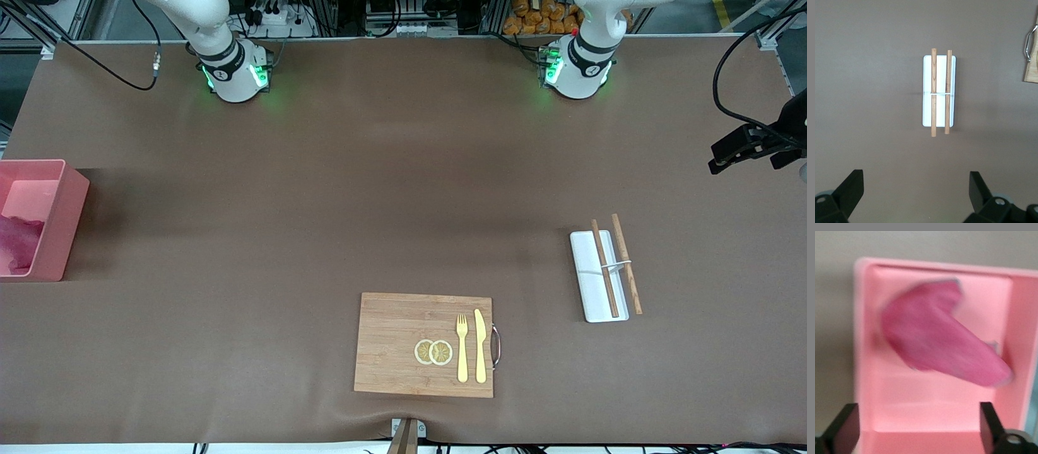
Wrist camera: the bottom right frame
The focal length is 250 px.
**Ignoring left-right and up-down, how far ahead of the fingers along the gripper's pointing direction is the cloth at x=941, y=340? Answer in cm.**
21

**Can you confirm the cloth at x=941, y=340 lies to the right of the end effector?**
Yes.

